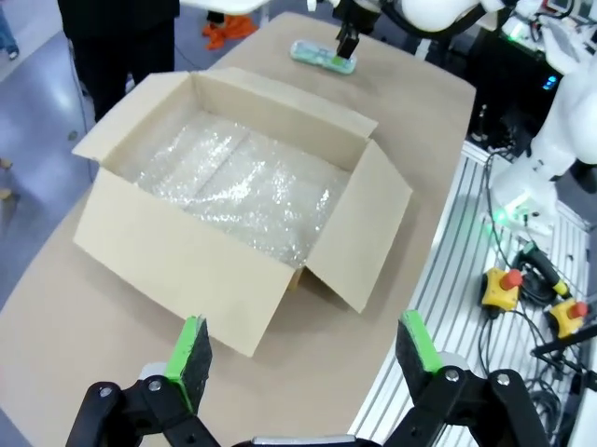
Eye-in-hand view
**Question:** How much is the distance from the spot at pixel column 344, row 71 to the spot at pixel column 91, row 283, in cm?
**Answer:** 68.5 cm

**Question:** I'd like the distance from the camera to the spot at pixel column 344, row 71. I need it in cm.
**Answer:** 72.9 cm

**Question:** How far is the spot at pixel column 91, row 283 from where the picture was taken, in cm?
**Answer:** 46.8 cm

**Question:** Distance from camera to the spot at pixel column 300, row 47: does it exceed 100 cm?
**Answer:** No

